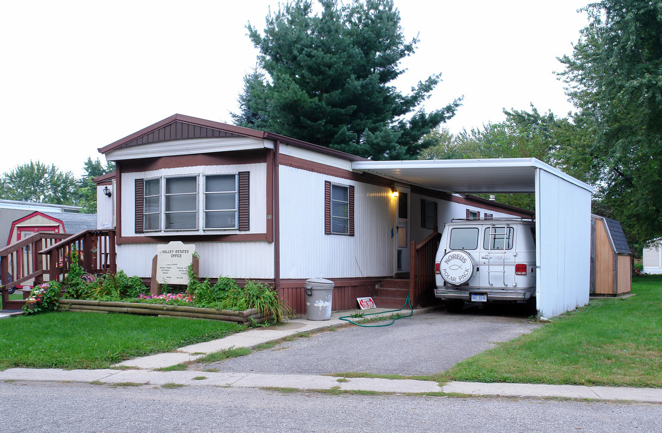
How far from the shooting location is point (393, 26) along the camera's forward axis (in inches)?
1029

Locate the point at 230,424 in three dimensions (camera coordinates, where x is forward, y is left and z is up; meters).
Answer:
(5.34, 0.89, -1.85)

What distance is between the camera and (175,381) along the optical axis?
718 centimetres

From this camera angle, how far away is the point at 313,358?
8.59 metres

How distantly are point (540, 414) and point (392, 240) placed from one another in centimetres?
1088

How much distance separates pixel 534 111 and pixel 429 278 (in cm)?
2840

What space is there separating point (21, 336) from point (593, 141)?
2834 cm

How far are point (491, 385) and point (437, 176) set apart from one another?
940cm

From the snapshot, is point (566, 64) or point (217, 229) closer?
point (217, 229)

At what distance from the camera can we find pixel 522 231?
1352cm

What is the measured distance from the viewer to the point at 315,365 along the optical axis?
26.7 feet

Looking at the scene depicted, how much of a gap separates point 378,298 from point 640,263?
41305 mm

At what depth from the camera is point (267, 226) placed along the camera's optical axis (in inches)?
476

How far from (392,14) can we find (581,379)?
21997mm

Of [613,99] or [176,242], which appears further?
[613,99]

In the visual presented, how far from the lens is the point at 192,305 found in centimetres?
1176

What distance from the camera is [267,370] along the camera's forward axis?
25.7 feet

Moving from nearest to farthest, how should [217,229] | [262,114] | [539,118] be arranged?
[217,229]
[262,114]
[539,118]

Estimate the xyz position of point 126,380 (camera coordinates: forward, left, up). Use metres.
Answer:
(7.21, 2.45, -1.96)

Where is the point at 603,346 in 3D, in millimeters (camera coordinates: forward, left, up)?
(8984, -4067, -1933)

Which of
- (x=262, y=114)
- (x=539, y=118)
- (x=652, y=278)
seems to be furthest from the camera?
(x=539, y=118)

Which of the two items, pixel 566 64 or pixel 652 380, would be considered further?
pixel 566 64

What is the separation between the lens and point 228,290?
12.1 m
